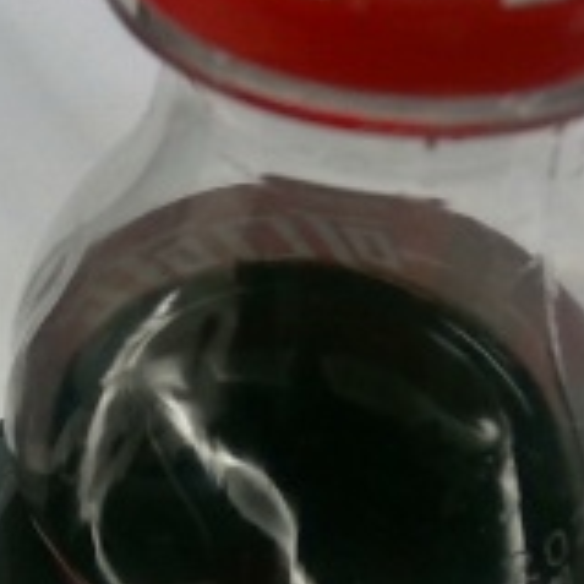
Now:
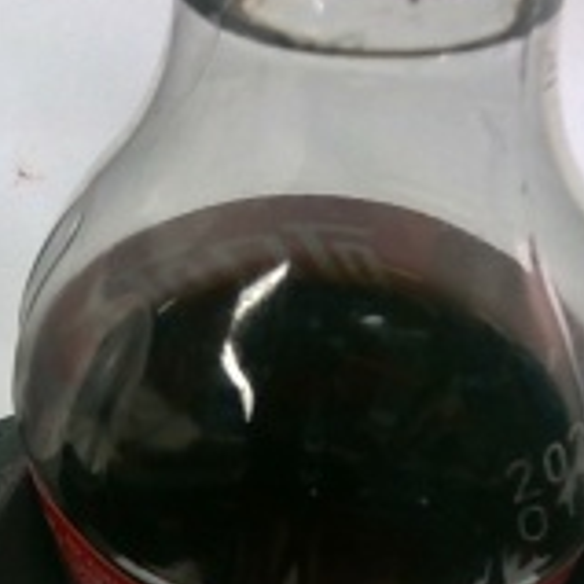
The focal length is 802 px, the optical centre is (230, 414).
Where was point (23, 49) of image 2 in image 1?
out of view
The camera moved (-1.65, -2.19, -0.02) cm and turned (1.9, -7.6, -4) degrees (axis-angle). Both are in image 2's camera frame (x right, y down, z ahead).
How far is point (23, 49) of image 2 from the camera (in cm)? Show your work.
In image 1: out of view, so can't triangulate
Estimated depth ≈ 33.3 cm
